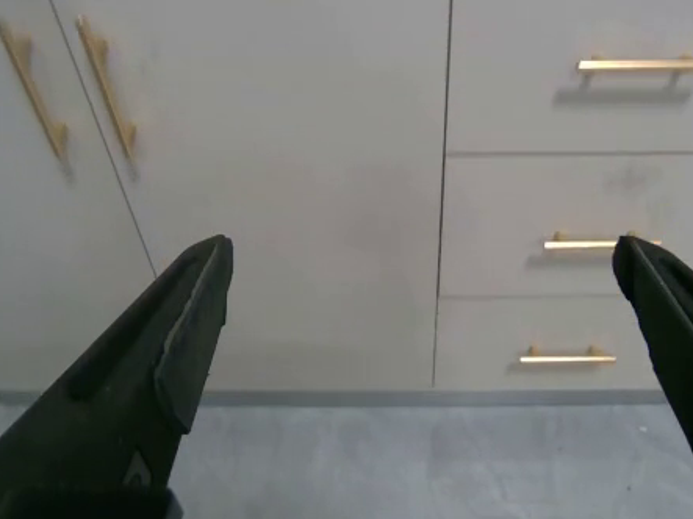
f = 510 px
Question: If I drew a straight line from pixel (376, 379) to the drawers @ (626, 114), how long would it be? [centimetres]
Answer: About 50.0cm

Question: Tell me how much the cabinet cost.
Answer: Can't tell from the photo.

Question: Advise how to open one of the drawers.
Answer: Grip its handle and pull straight out gently.

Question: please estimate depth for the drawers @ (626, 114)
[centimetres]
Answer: About 51.5cm

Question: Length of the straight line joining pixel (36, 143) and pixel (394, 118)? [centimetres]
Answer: About 40.2cm

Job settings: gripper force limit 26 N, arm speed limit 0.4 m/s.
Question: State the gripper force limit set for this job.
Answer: The gripper force limit is 26 N.

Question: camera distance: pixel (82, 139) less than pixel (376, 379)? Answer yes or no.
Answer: Yes

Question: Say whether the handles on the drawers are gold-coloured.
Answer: Yes, they are.

